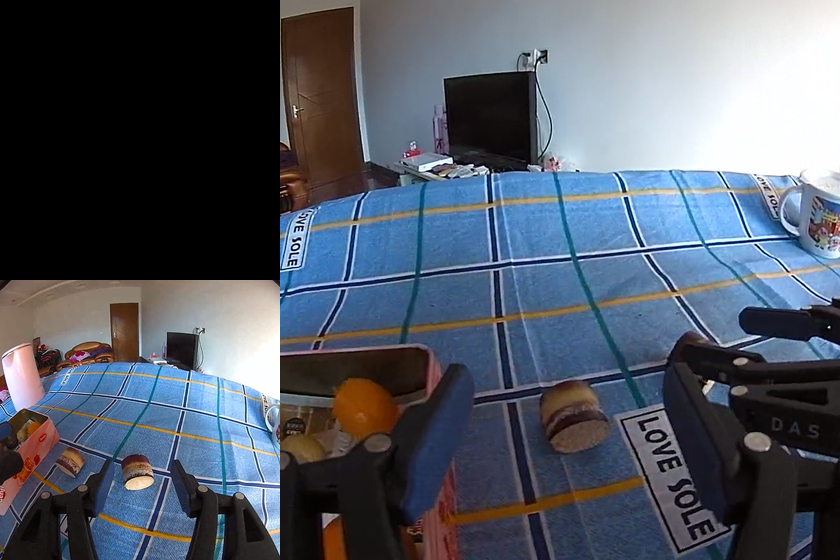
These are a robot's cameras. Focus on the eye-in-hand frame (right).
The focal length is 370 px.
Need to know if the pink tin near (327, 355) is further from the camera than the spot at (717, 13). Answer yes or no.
No
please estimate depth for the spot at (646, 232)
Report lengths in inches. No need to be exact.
16 in
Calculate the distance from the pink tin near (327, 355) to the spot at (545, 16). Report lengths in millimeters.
1755 mm
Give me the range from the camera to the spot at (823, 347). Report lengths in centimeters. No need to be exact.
24 cm
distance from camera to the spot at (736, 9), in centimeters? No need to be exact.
85 cm
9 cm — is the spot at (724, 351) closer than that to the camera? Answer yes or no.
No
